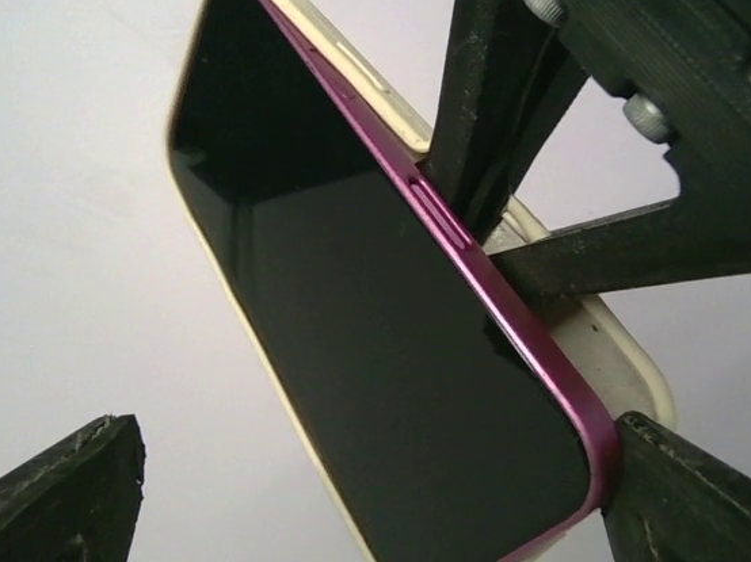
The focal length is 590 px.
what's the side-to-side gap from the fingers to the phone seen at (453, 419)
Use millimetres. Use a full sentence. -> The horizontal offset in the image from the tool tip to the phone seen at (453, 419) is 16 millimetres right.
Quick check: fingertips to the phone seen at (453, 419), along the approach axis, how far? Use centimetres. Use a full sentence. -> The remaining forward travel before the fingers are even with the phone seen at (453, 419) is 1.2 centimetres.
